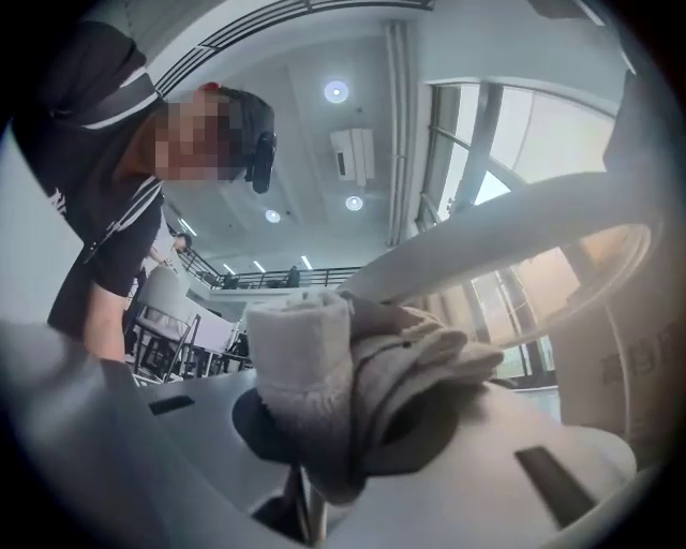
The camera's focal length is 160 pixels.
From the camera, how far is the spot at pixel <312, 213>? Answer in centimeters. Around 587.7 cm
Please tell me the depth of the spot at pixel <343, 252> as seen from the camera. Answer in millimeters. Around 6559 mm
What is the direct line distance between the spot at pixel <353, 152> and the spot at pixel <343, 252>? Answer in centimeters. Around 368.5 cm
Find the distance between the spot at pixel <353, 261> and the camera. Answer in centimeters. Around 625.1 cm
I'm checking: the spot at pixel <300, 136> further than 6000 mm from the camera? Nope
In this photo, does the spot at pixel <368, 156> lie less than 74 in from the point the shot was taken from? Nope
